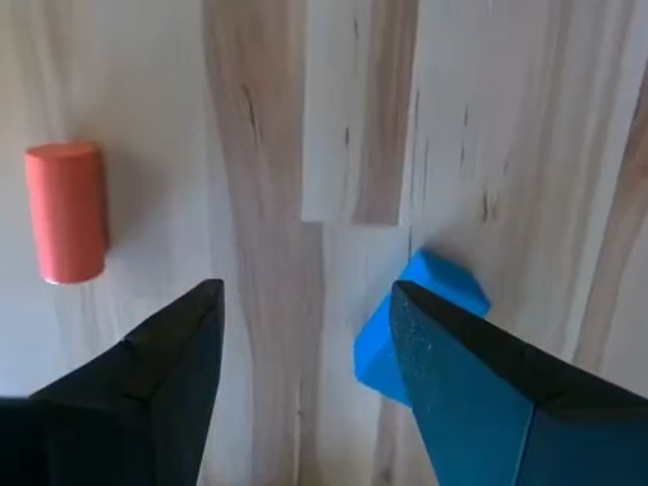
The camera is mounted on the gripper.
If the end effector travels 4 centimetres straight along where it's pointed, does it stop short of the red cylinder at column 63, row 164? Yes or no? yes
To get the tool pointing straight at the red cylinder at column 63, row 164, which way do I go and by how much, in centimetres? left by 9.9 centimetres, then up by 0.8 centimetres
The gripper tips — how far from the blue block at column 429, row 270, in centimetres? 10.9 centimetres
